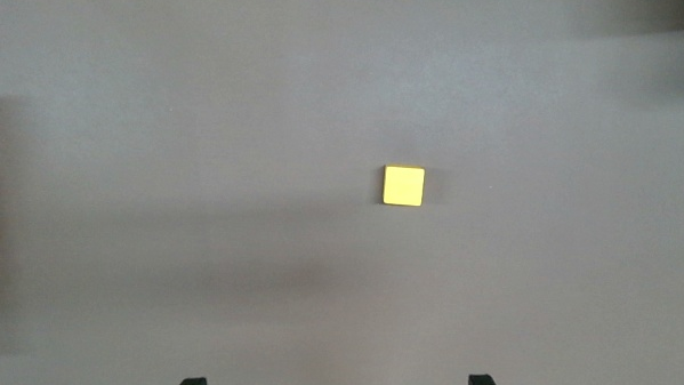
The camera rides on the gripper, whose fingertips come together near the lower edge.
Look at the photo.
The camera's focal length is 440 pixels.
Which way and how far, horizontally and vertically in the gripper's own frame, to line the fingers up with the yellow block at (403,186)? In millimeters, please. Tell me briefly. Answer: It's 61mm right and 59mm up.
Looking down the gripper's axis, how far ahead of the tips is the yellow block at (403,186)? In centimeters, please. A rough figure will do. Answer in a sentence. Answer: The forward distance from the fingertips along the gripper's pointing direction to the yellow block at (403,186) is 43cm.
